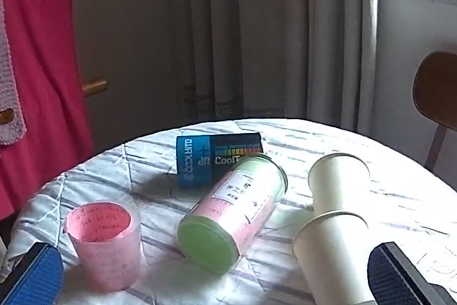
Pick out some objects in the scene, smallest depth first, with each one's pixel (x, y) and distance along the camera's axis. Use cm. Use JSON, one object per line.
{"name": "green and pink canister", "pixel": [219, 229], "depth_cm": 31.3}
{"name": "pink cup", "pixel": [105, 236], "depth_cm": 35.5}
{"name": "white paper cup", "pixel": [337, 181], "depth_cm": 36.0}
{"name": "blue box", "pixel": [202, 159], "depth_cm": 44.4}

